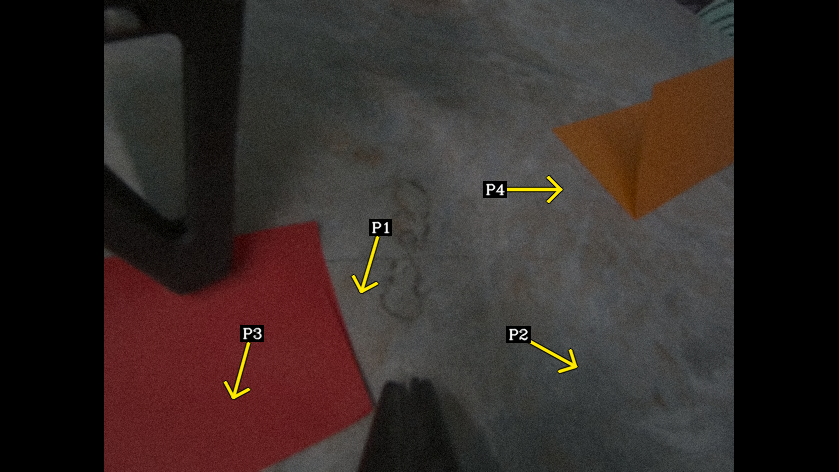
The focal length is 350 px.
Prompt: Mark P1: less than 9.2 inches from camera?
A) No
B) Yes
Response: B

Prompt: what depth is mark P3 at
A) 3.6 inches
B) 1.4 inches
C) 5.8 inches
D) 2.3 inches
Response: A

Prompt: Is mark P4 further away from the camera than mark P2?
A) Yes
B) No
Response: A

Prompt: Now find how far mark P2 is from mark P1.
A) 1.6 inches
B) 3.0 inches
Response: B

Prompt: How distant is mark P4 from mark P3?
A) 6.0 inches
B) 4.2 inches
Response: A

